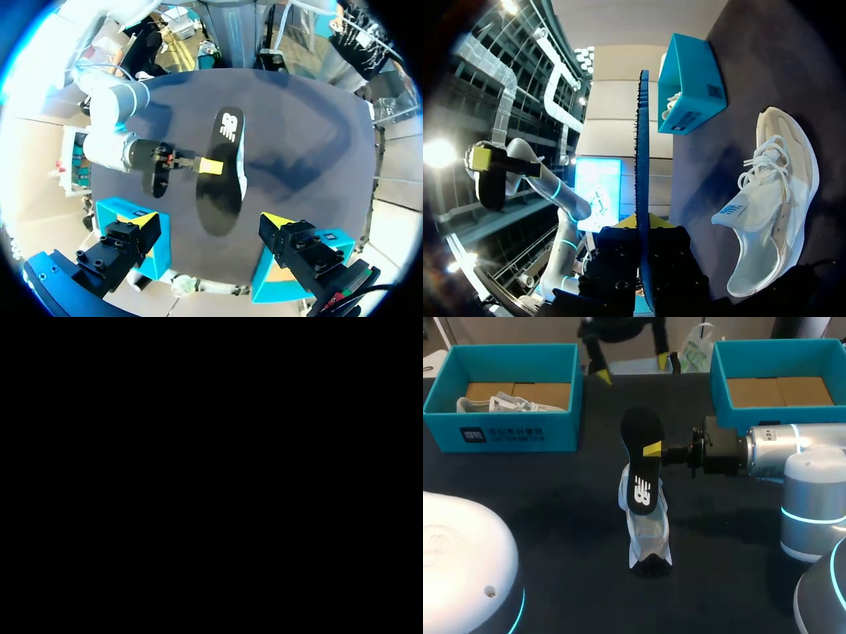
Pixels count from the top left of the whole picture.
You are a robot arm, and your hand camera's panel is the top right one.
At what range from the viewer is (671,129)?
590mm

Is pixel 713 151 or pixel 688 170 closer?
pixel 713 151

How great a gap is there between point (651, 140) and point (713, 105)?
1724mm

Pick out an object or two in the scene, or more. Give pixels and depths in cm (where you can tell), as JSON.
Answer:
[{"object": "insole", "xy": [644, 192], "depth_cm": 8.1}, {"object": "shoe", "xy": [773, 205]}]

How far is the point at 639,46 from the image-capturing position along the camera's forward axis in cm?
133.7

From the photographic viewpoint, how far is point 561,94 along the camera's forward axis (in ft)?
15.433

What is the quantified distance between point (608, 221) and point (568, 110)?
18.753 ft

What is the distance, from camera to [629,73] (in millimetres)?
2004

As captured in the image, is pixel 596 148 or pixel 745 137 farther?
pixel 596 148

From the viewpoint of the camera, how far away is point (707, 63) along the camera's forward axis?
320 millimetres

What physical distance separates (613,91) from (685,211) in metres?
2.276

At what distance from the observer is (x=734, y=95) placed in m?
0.278

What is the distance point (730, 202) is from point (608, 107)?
7.708 ft

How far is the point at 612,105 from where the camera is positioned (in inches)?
85.02

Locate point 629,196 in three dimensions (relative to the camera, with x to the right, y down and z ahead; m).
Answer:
(-0.193, 0.484, 1.934)

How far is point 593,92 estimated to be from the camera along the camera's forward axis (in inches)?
84.58

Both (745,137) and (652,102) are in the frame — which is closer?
(745,137)

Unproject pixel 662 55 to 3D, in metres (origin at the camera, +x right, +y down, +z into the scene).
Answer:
(0.250, -1.480, 1.489)
